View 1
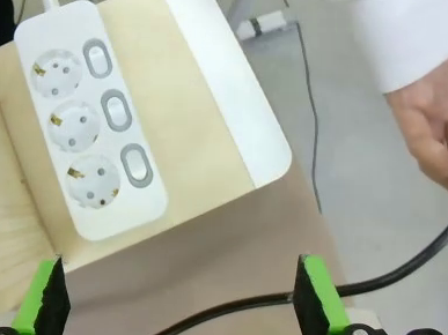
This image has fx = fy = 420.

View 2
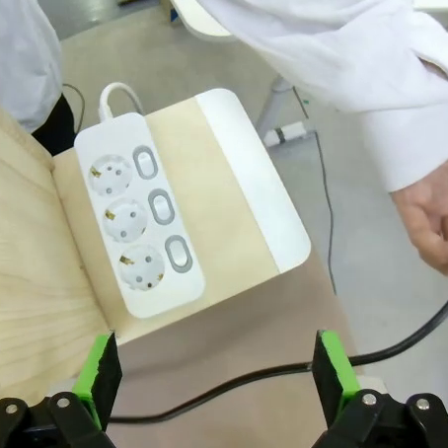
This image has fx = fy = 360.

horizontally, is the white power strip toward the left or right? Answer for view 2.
Left.
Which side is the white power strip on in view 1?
Left.
